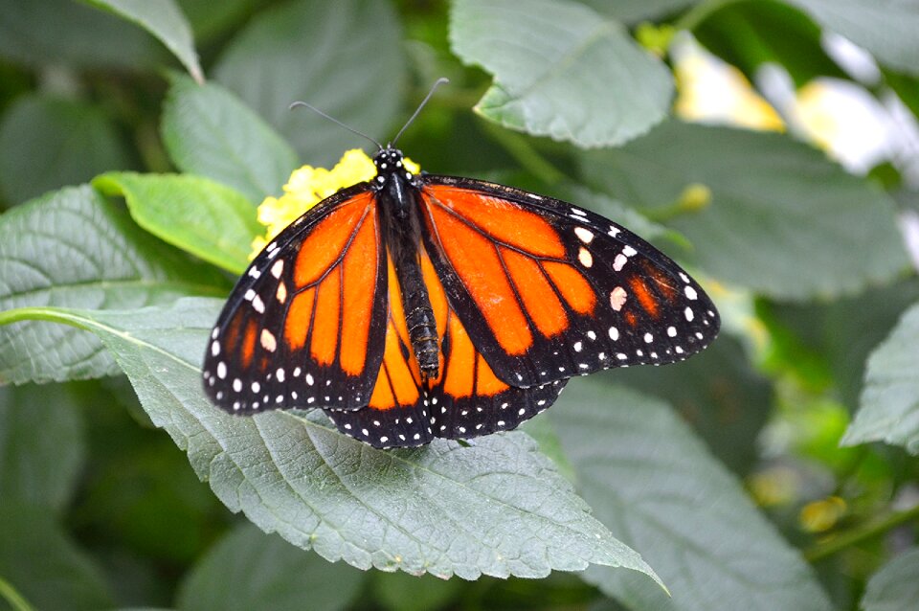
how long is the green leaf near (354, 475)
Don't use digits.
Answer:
Eleven centimetres.
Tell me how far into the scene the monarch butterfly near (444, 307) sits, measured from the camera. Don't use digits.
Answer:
Twenty-three centimetres.
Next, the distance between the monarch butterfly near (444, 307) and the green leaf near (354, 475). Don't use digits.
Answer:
Three centimetres.
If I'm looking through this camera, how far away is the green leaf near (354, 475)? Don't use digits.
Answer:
Twenty-two centimetres.
